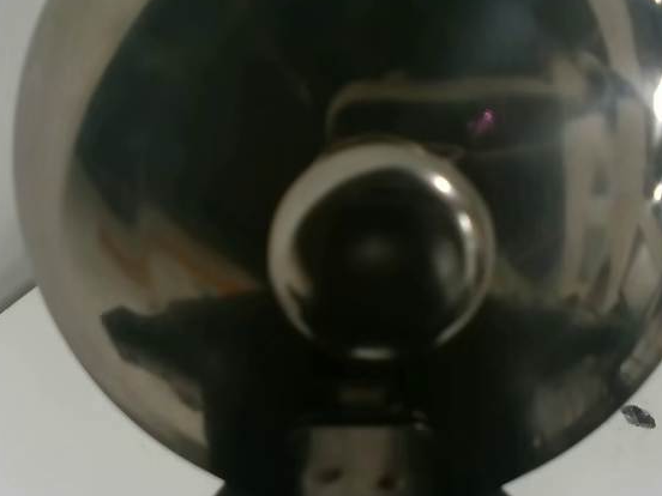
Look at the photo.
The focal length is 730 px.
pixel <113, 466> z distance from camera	0.446 m
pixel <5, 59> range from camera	0.390 m
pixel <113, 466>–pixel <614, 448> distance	0.288 m
